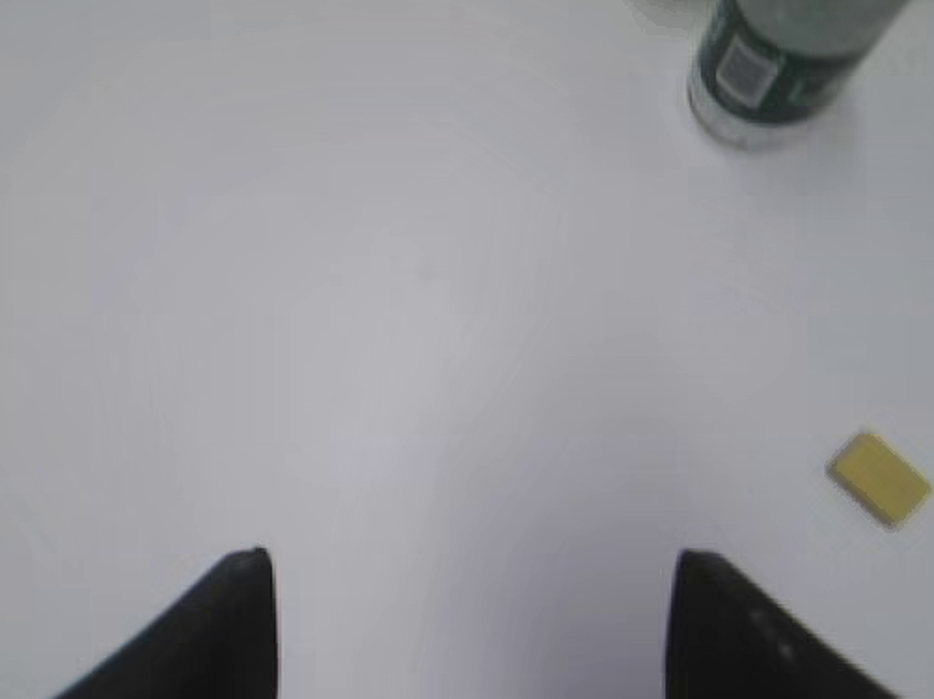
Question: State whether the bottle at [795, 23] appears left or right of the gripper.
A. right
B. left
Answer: A

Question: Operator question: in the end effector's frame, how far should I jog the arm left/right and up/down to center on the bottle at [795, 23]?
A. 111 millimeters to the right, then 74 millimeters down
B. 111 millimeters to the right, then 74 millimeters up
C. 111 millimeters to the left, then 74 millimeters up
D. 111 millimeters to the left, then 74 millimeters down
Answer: B

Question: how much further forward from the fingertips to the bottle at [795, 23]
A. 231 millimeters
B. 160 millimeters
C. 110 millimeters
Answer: A

